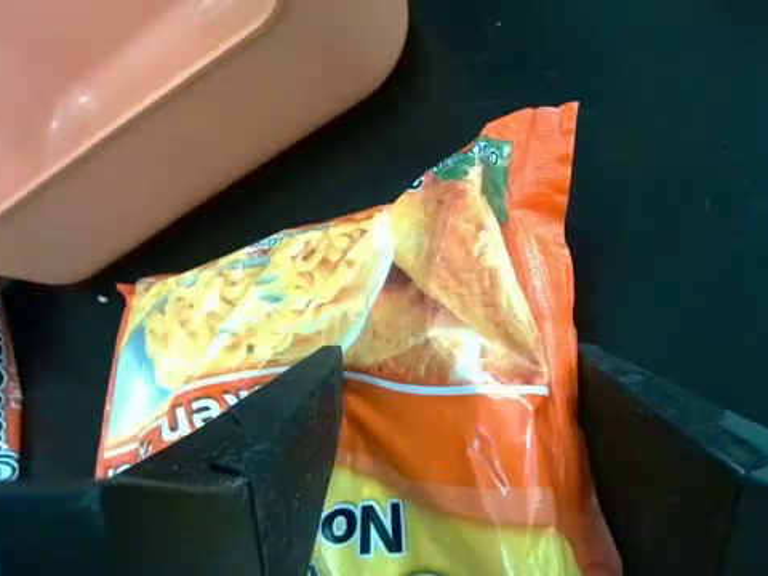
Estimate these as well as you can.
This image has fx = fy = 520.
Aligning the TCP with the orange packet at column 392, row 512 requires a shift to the left.
